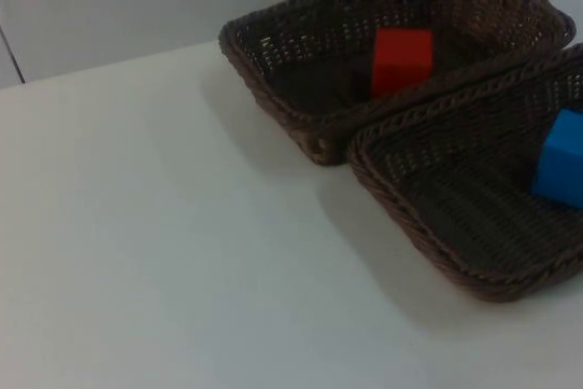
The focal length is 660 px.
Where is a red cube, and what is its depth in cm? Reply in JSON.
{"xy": [403, 53], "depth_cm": 58.5}
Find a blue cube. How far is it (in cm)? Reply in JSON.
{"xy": [580, 146], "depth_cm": 49.5}
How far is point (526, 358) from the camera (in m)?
0.454
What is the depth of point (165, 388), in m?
0.460
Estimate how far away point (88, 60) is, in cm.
72.3
